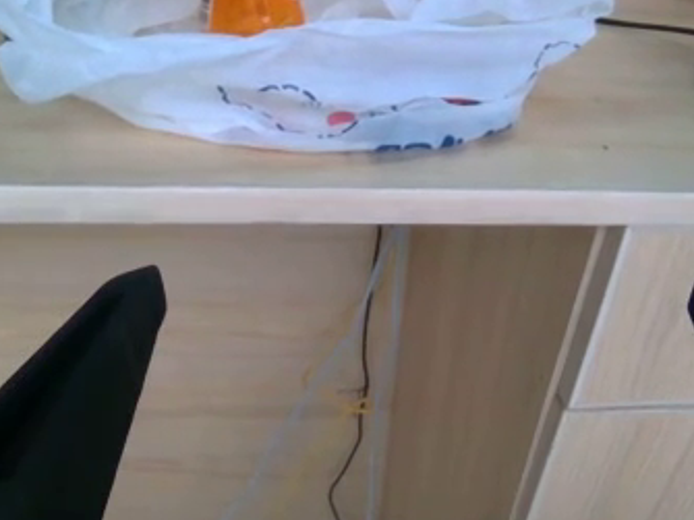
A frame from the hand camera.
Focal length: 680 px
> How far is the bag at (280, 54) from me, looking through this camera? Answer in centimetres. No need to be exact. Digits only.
32
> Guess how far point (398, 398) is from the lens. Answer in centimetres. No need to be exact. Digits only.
91
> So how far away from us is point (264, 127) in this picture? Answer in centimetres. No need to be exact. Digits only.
34
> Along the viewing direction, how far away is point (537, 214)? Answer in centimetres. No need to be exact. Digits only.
33
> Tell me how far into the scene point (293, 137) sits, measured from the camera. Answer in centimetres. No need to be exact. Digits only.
34
